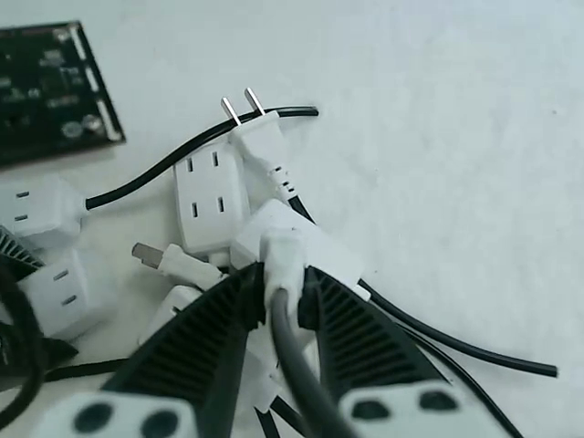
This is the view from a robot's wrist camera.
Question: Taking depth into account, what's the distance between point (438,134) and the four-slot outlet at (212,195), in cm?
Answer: 10.9 cm

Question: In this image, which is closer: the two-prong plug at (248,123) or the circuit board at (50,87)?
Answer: the two-prong plug

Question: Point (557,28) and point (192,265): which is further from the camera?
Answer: point (557,28)

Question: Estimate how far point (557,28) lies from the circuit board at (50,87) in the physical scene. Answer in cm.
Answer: 26.3 cm

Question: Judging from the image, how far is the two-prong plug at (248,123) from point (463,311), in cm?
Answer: 12.4 cm

